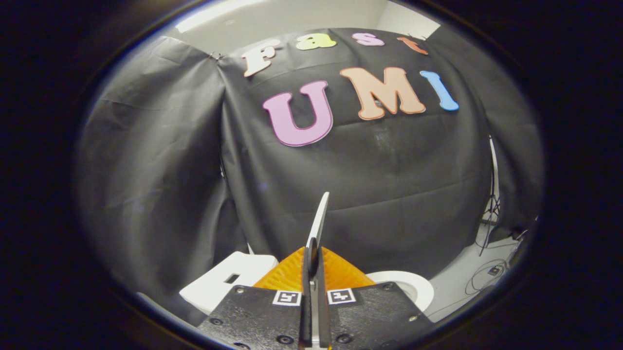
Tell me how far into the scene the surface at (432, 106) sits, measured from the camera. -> 50.1 cm
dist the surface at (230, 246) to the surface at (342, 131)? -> 64.0 cm
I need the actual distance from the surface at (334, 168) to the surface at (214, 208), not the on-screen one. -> 46.3 cm
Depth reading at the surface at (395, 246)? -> 52.7 cm
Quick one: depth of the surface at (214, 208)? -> 45.0 cm
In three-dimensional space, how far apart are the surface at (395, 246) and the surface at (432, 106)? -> 74.3 cm
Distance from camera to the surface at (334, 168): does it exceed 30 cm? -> yes
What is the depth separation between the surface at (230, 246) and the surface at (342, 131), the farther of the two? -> 12.8 cm
